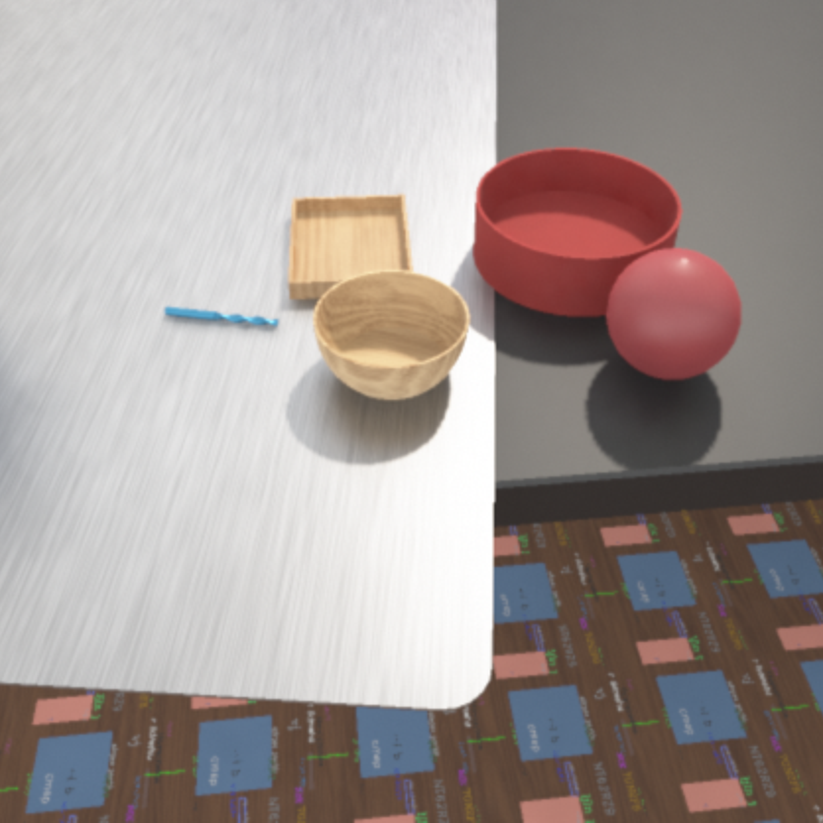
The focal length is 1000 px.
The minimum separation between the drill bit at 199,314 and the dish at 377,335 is 3 cm.
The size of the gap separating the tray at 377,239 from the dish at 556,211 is 3 cm.
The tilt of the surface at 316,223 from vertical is 90°.
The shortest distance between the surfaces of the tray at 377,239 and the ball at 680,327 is 9 cm.
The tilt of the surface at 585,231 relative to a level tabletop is 0°.
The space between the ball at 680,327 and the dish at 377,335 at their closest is 6 cm.
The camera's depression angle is 44°.
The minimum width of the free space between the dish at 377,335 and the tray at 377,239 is 2 cm.
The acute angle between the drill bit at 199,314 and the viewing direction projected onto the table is 81°.
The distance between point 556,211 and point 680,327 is 14 cm.
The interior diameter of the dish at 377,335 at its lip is 6 cm.
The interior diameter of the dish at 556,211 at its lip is 10 cm.
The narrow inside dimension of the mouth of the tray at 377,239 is 6 cm.
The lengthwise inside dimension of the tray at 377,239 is 7 cm.
